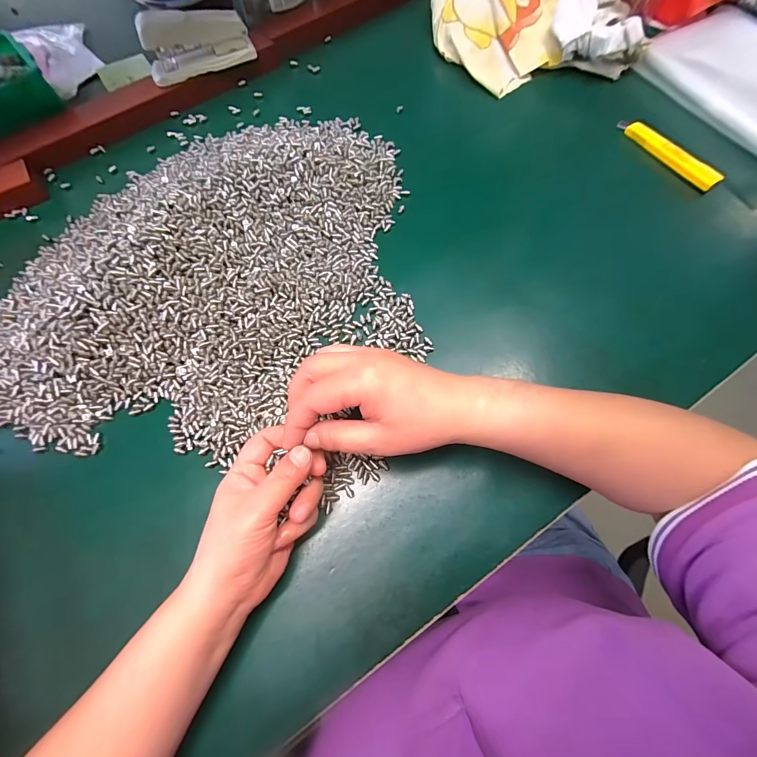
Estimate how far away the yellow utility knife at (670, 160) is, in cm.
38.4
